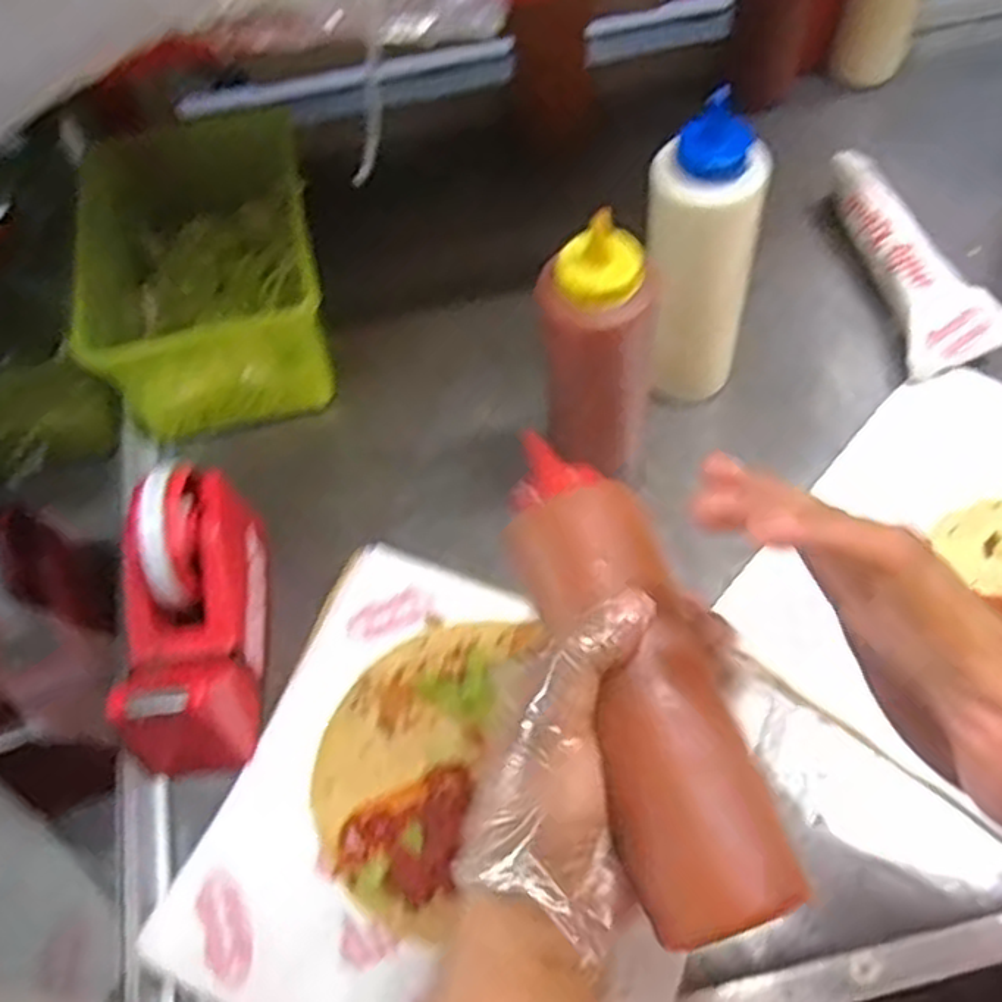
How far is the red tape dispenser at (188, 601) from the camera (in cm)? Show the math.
Endpoints: (200, 466), (175, 777)
Real size ≈ 17.3 cm
Apparent size = sqrt((200 - 175)^2 + (777 - 466)^2) = 312 px
Focal length ≈ 940 px
Depth = focal length * real size / apparent size = 940 * 17.3 / 312 = 52.1 cm
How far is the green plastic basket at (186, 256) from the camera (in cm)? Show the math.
Endpoints: (207, 118), (205, 435)
Real size ≈ 22.0 cm
Apparent size = sqrt((207 - 205)^2 + (435 - 118)^2) = 317 px
Depth = focal length * real size / apparent size = 940 * 22.0 / 317 = 65.2 cm
